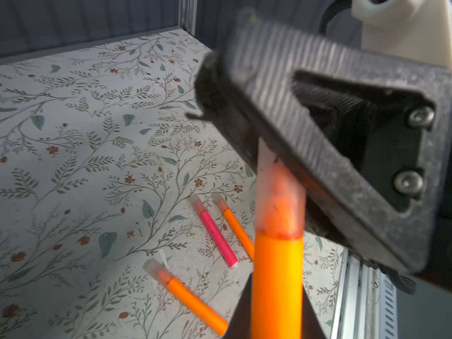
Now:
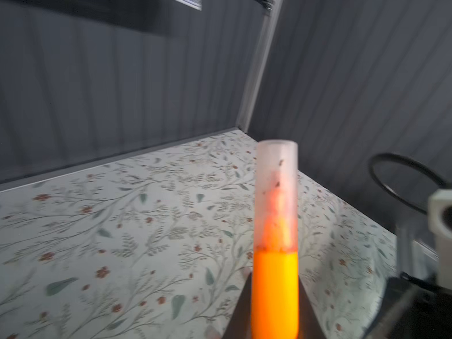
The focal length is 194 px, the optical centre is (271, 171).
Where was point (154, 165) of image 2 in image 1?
[50, 76]
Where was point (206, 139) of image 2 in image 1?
[133, 40]
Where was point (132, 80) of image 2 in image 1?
out of view
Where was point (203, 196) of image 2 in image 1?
[133, 117]
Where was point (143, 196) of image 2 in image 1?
[38, 118]
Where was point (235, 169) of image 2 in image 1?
[178, 82]
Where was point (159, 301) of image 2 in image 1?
[81, 241]
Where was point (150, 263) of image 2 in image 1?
[62, 202]
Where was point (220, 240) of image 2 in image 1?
[159, 169]
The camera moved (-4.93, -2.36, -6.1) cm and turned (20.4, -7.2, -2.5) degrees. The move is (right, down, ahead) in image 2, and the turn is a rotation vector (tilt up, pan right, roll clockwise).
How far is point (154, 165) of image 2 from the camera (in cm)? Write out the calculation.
Same point in image 1: (50, 76)
Lens distortion: small, but non-square pixels can throw off triangulation
Estimated depth ≈ 51.1 cm
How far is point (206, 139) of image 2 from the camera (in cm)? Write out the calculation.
Same point in image 1: (133, 40)
Lens distortion: small, but non-square pixels can throw off triangulation
Estimated depth ≈ 69.5 cm
